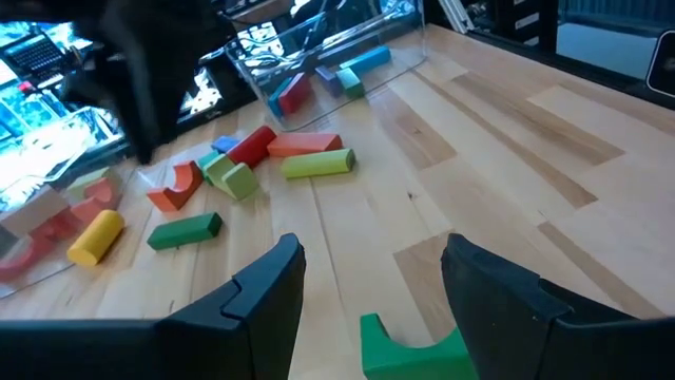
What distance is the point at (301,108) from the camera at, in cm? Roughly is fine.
43 cm, roughly.
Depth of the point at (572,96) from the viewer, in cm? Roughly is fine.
Around 30 cm.
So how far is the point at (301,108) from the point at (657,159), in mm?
Somewhere around 344 mm.
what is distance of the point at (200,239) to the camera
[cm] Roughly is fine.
About 33 cm from the camera.
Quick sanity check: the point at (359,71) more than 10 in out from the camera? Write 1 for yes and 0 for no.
1
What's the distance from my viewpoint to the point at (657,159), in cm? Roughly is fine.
Its depth is about 22 cm.
